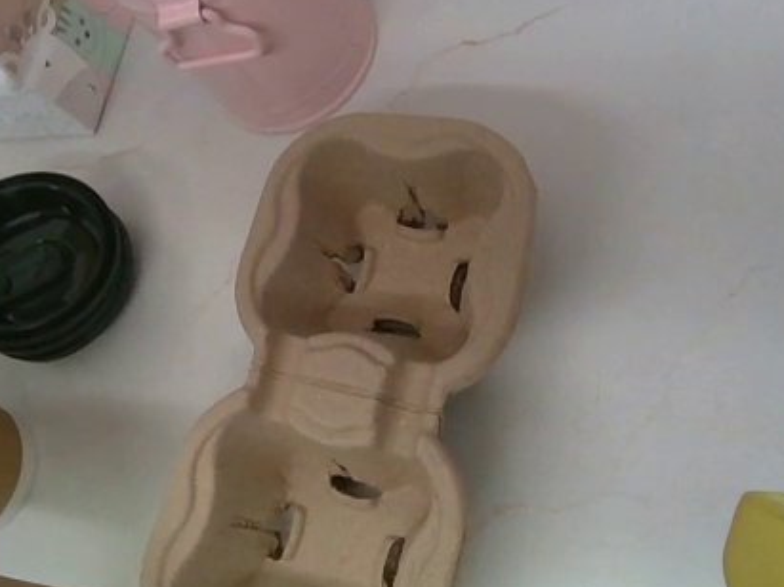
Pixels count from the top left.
To bring the pulp carrier at (351,435) horizontally closer to the loose black lid at (31,265), is moving it rightward in the image the wrong way?
Answer:
yes
From the camera's view, which side of the loose black lid at (31,265) should you push, right or left, to slide it toward the pulp carrier at (351,435)?
Answer:
left
If the pulp carrier at (351,435) is ranked as more distant from the camera than the loose black lid at (31,265), is that ranking correct or wrong?
Answer:
wrong
